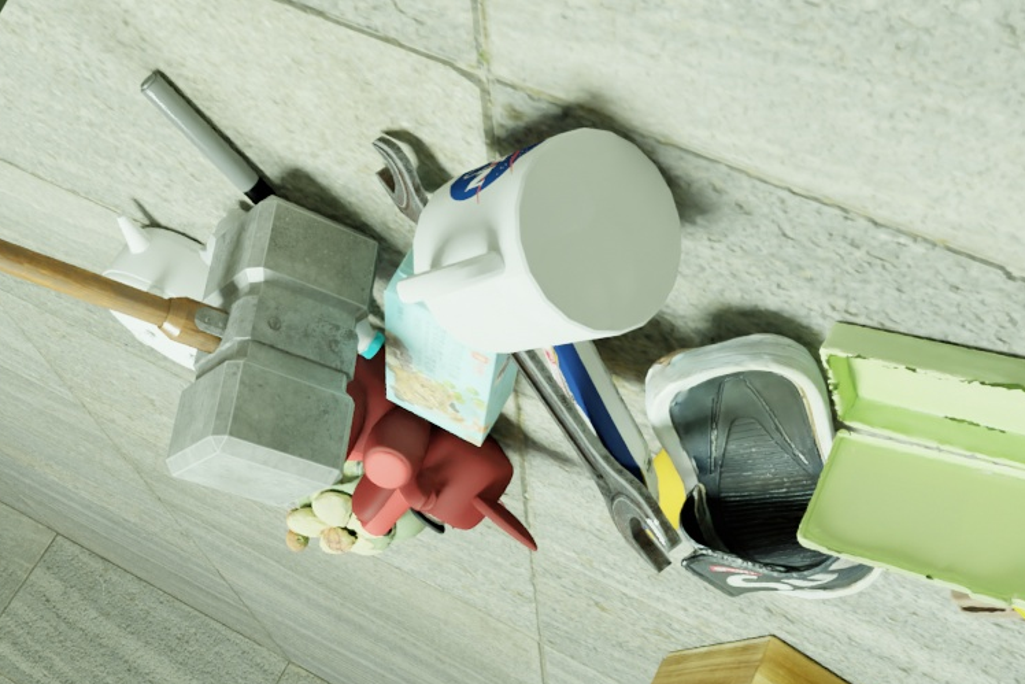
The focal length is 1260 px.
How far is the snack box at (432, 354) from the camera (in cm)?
78.7
